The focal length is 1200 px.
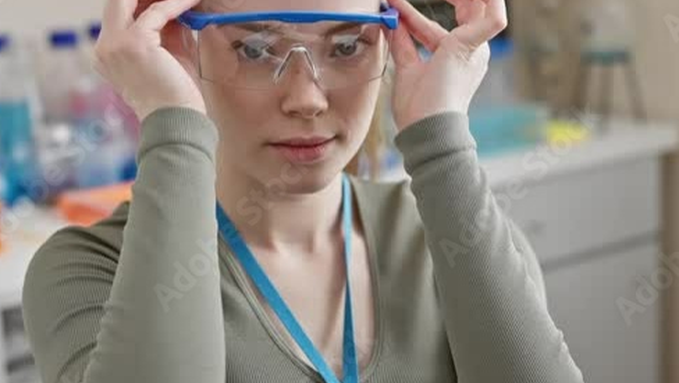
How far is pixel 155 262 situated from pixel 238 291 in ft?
0.57

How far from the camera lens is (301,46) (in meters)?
1.15

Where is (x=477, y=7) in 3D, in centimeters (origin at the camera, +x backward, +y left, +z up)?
(-126, -15, 19)

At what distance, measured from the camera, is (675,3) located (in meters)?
2.63

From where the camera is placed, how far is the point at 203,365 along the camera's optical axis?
3.52 feet

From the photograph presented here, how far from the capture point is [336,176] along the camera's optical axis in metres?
1.26

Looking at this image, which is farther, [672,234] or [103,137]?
[672,234]

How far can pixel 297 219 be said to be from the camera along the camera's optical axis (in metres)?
1.30

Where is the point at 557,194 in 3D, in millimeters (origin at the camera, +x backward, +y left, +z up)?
(-2464, -449, -6)

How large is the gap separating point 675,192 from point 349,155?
1684mm

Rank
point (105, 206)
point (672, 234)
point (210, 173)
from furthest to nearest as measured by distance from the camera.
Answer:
point (672, 234) > point (105, 206) > point (210, 173)

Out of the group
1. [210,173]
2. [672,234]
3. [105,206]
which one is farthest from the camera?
[672,234]

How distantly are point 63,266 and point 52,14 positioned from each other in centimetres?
136

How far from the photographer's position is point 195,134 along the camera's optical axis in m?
1.12

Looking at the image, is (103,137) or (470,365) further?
(103,137)

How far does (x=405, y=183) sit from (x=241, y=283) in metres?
0.26

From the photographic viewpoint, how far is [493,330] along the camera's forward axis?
3.79 ft

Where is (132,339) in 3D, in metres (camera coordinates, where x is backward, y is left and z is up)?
(-1.05, 0.18, -0.13)

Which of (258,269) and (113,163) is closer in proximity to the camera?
(258,269)

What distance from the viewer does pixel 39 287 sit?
121 cm

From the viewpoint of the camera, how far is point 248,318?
1.21m

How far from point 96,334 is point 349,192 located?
349mm

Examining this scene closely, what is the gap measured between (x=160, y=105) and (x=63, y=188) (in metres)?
1.13
